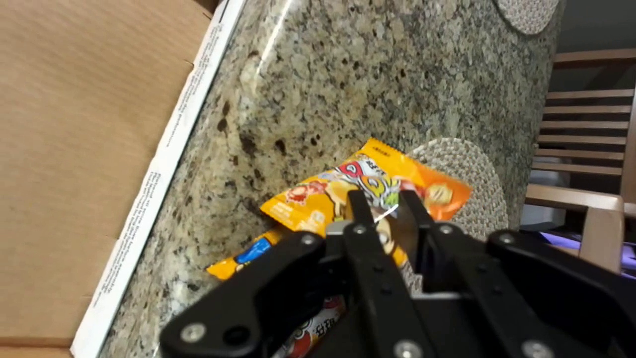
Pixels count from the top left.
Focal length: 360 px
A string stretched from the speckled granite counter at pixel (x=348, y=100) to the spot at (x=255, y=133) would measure 0.087 m.
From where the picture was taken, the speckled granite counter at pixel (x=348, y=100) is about 0.276 m away.
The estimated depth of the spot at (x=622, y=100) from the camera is 1.092 m.
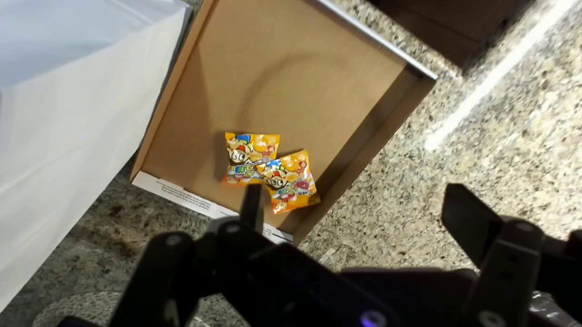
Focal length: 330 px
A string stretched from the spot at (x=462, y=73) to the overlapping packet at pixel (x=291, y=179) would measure 0.321 m.
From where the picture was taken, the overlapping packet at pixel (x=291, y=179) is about 0.592 m away.
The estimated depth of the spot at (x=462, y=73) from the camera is 0.510 m.
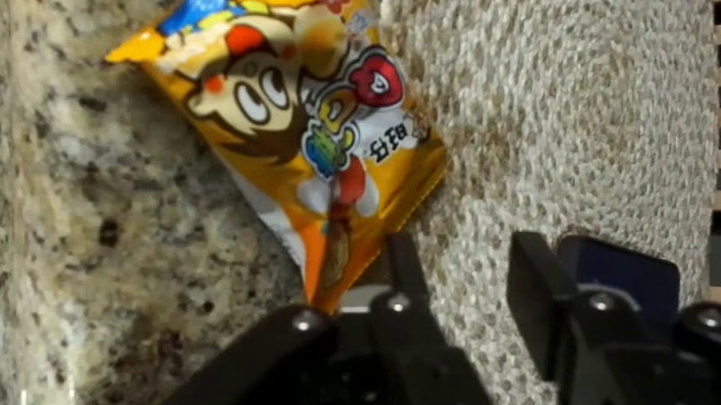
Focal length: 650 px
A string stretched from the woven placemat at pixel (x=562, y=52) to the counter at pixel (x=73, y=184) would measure 0.286 m.
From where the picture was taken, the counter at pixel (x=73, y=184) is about 0.174 m away.
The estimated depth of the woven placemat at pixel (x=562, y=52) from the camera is 0.371 m.
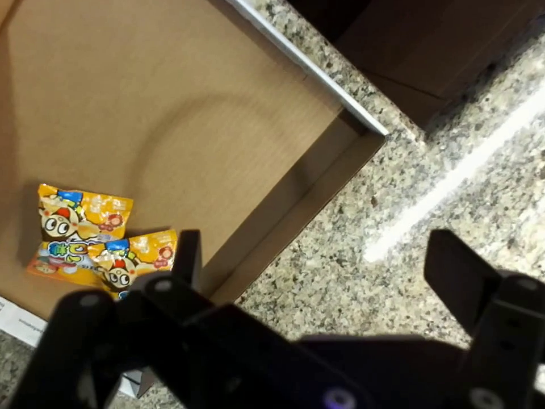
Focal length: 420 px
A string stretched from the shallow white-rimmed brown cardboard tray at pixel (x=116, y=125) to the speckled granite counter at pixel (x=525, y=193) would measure 0.424 m.
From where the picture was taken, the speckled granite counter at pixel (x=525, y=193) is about 0.461 m away.
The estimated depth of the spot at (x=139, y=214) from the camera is 0.422 m.
